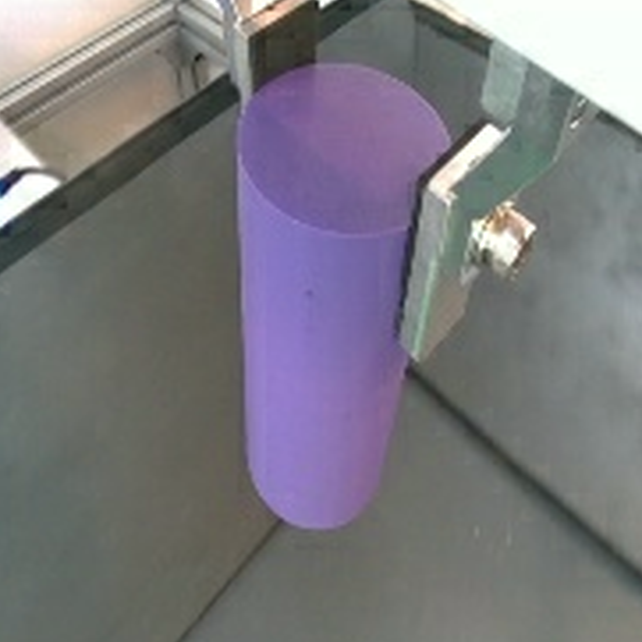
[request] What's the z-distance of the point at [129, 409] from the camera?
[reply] 34.9 cm
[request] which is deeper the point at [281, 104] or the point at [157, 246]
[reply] the point at [157, 246]
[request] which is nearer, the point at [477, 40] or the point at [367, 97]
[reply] the point at [367, 97]
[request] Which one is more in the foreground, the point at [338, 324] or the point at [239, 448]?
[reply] the point at [338, 324]
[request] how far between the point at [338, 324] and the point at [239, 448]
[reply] 27.1 cm
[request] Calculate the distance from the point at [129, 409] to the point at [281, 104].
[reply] 24.8 cm
